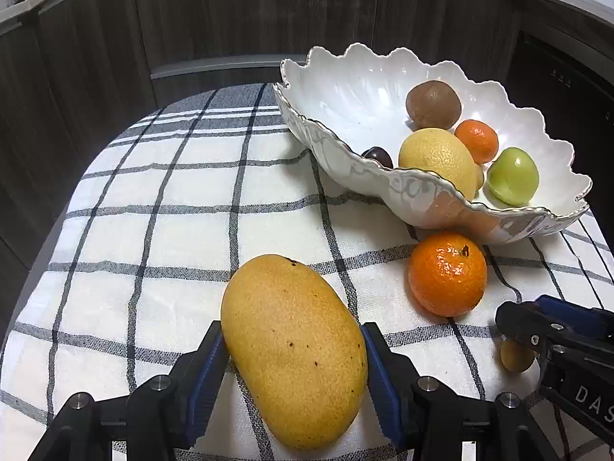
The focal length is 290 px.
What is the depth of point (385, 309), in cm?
15.5
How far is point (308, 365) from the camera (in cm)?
8.7
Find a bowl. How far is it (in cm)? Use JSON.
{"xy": [335, 74], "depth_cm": 26.3}
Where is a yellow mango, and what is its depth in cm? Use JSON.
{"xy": [295, 351], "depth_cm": 8.9}
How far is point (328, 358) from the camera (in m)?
0.088
